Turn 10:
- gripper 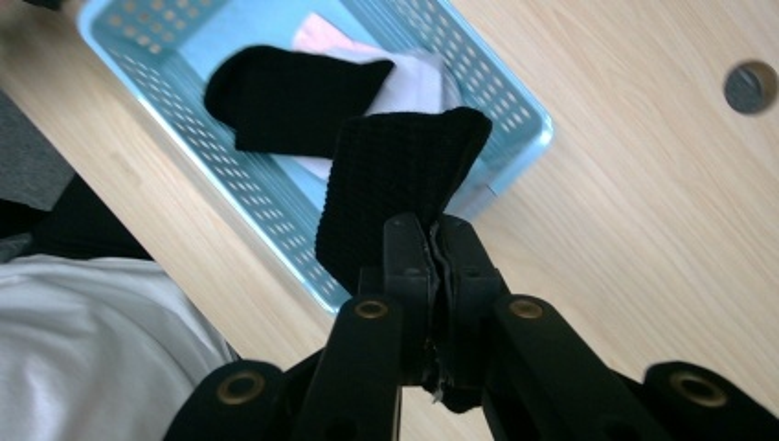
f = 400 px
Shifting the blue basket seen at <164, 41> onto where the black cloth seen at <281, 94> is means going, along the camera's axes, 109 millimetres right, 54 millimetres down and 21 millimetres back.
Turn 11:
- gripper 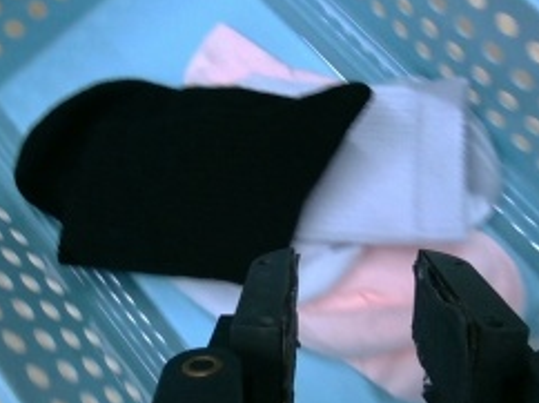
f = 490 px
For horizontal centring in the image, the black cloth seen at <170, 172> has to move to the right.
